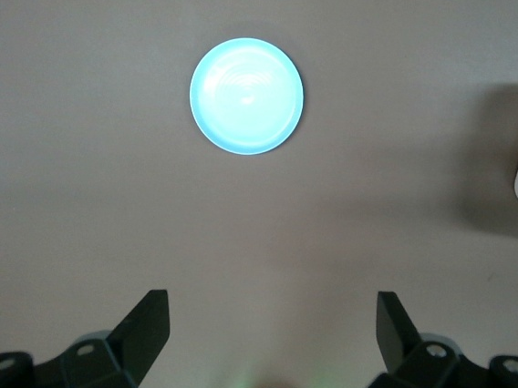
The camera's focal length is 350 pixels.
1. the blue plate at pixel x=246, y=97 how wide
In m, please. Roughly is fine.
Around 0.19 m.
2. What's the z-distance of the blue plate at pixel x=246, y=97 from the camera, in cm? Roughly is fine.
Around 58 cm.
